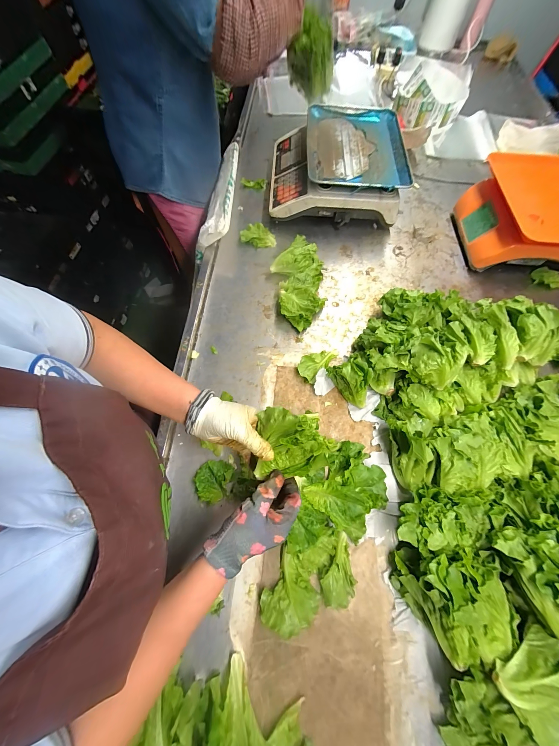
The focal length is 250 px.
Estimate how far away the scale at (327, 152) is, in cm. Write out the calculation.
Opposite edges: (271, 173), (412, 174)
Actual size ≈ 37.1 cm
Apparent size = √((412 − 271)² + (174 − 173)²) = 141 px
Distance = focal length × actual size / apparent size = 250 × 37.1 / 141 = 65.8 cm
